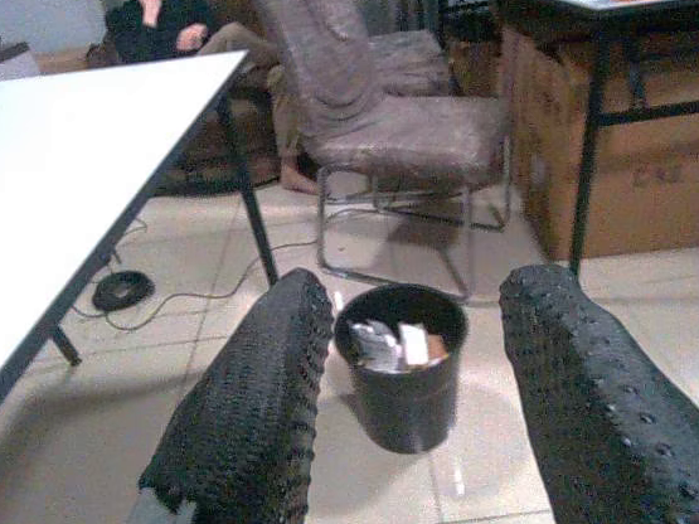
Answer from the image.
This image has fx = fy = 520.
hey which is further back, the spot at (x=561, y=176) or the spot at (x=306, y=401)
spot at (x=561, y=176)
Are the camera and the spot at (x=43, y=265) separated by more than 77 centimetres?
No.
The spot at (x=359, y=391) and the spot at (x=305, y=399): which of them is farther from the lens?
spot at (x=359, y=391)
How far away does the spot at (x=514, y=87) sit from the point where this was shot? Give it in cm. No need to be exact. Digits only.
154
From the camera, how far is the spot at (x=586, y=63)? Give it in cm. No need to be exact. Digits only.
111
